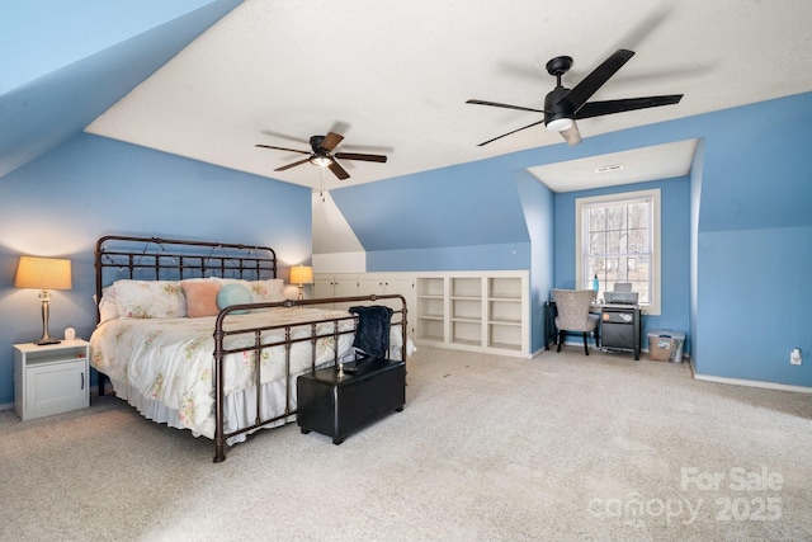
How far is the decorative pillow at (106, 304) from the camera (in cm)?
359.8
